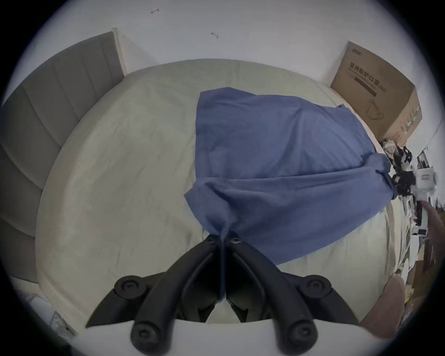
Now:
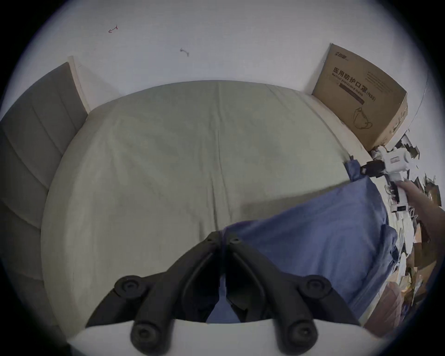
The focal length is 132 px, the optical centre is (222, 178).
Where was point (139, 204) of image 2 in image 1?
[161, 109]
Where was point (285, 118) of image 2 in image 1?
[292, 88]
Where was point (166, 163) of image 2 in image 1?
[188, 93]
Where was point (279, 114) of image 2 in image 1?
[287, 85]
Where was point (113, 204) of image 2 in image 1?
[141, 111]
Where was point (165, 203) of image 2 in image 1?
[181, 109]
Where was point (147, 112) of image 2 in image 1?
[178, 72]
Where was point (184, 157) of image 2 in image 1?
[202, 91]
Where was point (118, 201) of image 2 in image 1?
[145, 110]
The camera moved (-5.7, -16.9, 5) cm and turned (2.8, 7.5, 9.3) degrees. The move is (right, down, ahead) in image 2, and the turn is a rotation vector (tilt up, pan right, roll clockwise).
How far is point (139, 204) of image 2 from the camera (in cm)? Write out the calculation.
Match in image 1: (161, 109)
Lens distortion: too large to triangulate
Depth ≈ 20.1 cm
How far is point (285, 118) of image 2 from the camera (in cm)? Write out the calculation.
Match in image 1: (292, 88)
Lens distortion: too large to triangulate
Depth ≈ 40.2 cm
